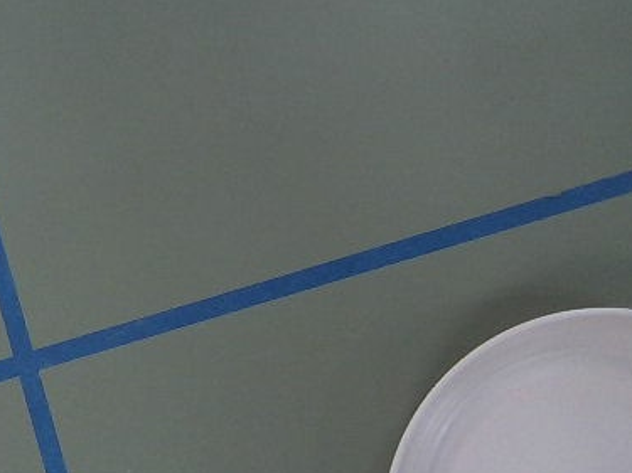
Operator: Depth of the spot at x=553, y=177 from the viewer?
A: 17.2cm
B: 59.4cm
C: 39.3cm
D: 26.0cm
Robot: C
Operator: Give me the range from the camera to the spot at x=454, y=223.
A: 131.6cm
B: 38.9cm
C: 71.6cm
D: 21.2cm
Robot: B
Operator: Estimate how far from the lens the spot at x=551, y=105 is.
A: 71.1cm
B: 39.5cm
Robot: B
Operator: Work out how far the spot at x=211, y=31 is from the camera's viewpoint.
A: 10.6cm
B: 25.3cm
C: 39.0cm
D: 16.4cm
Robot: C
